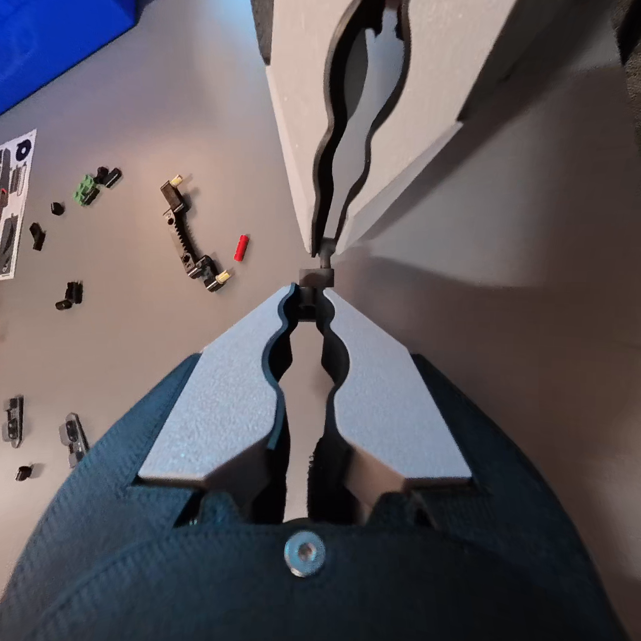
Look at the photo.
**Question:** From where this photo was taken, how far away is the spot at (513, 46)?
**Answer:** around 3.4 inches

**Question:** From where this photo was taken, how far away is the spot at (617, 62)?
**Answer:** around 5.7 inches

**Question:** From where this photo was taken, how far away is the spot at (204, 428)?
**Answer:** around 2.8 inches

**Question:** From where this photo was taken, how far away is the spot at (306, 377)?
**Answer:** around 6.8 inches

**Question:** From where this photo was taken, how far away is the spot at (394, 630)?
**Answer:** around 1.7 inches

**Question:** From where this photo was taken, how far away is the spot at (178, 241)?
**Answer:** around 8.3 inches

